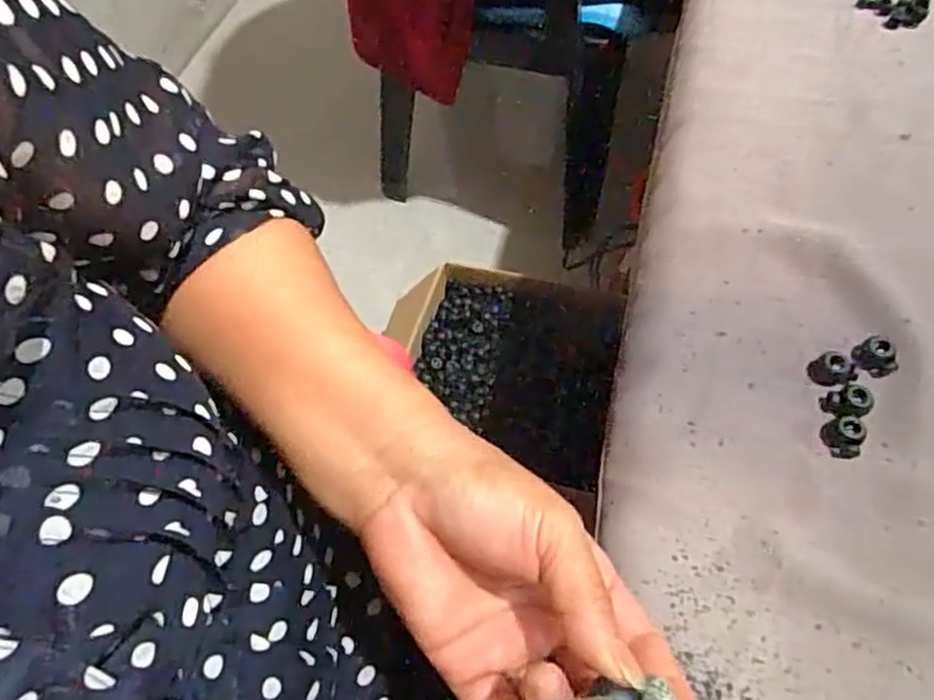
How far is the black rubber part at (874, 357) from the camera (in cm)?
35.3
